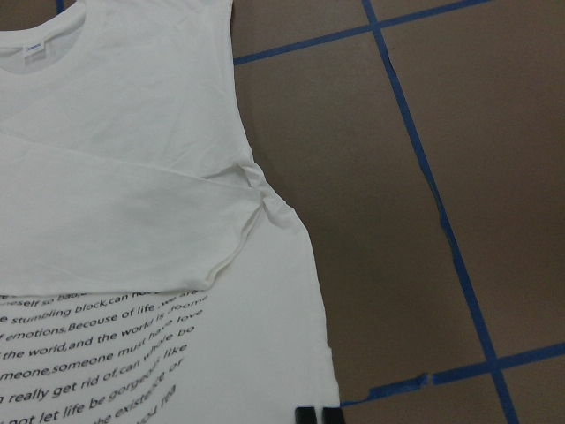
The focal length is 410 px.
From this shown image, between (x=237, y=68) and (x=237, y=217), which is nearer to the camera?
(x=237, y=217)

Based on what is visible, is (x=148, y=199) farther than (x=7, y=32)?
No

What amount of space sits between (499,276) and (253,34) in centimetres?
39.7

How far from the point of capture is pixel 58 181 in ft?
1.553

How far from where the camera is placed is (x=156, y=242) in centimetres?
43.7

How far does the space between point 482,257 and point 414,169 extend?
0.113 metres

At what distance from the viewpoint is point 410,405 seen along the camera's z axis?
375 mm

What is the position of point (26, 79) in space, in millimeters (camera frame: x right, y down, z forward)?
(-329, -169, 521)

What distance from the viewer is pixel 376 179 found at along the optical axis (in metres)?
0.442

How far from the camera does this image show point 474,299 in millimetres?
397

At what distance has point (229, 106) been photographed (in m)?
0.470

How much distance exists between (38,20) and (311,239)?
0.482m

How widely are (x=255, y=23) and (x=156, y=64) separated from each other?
0.445 feet

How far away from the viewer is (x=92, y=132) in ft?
1.600

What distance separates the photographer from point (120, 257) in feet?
1.424

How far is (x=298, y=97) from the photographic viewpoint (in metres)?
0.482

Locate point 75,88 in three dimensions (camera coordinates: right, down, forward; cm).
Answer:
(-26.0, -15.2, 51.0)

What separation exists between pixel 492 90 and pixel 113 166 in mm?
442

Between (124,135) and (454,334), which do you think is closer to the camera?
(454,334)

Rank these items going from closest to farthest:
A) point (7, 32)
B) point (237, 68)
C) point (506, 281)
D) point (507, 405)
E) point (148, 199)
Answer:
1. point (507, 405)
2. point (506, 281)
3. point (148, 199)
4. point (237, 68)
5. point (7, 32)

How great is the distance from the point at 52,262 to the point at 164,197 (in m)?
0.138

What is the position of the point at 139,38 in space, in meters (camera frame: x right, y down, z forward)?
(-0.186, -0.223, 0.527)

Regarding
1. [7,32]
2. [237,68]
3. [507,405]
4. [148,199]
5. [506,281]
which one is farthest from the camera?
[7,32]
